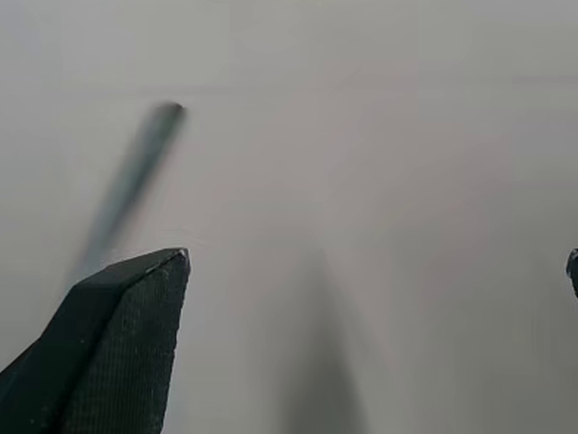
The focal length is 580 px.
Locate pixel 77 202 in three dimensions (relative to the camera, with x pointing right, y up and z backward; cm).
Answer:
(-6.6, 0.4, -18.6)

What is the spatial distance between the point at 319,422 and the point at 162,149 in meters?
0.111

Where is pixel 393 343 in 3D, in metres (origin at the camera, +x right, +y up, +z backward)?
(0.028, -0.034, -0.154)

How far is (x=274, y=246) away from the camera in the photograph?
17.7 centimetres

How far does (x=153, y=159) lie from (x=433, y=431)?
4.91 inches

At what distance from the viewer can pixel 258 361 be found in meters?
0.148

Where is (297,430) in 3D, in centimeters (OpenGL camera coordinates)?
(0.2, -5.0, -13.6)

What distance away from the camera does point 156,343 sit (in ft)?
0.283

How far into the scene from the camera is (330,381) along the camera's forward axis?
0.477 ft

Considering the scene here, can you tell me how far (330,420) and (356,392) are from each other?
0.033 ft

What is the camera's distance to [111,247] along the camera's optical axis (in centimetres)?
17.3

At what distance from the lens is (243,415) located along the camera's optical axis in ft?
0.450

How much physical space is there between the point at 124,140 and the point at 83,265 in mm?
55

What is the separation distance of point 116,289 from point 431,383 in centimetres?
9.5

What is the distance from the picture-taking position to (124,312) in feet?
0.245

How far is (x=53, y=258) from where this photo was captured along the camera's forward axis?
0.170 metres

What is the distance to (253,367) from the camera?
0.147 m
